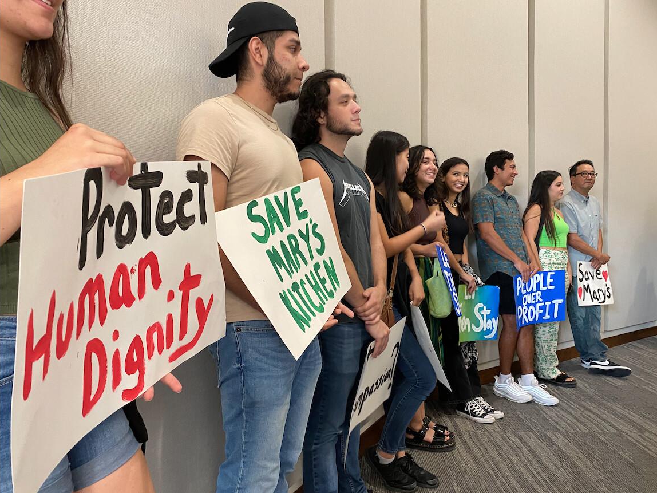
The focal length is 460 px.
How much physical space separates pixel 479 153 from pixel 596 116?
1654 mm

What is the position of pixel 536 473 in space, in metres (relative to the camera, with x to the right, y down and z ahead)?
(0.87, 0.94, 1.91)

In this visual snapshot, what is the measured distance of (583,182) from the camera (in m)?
3.52

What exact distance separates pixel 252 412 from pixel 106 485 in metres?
0.42

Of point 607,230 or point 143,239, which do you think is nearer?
point 143,239

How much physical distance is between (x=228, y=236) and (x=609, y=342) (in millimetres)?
4290

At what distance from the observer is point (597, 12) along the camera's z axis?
12.9 ft

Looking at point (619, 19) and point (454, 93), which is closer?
point (454, 93)

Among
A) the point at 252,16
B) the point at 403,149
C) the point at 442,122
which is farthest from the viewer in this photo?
the point at 442,122

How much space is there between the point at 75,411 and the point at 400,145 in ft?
5.52

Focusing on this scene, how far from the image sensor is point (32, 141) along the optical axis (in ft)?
2.03

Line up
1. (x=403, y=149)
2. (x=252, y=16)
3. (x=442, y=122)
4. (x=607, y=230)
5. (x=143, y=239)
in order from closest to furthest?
(x=143, y=239)
(x=252, y=16)
(x=403, y=149)
(x=442, y=122)
(x=607, y=230)

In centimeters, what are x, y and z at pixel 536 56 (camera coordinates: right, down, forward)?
(157, -144, 346)

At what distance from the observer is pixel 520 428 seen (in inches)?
93.2

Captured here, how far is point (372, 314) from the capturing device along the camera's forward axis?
1.43m

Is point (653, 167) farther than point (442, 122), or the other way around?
point (653, 167)

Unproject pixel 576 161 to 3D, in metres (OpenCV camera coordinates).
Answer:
(2.06, -0.70, 3.80)

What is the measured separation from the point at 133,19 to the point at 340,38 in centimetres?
112

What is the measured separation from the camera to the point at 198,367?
1.29m

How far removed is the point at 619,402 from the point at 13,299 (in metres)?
3.18

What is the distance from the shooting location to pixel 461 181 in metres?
2.68

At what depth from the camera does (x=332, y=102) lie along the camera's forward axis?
1.50m

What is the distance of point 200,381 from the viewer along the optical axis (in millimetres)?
1293
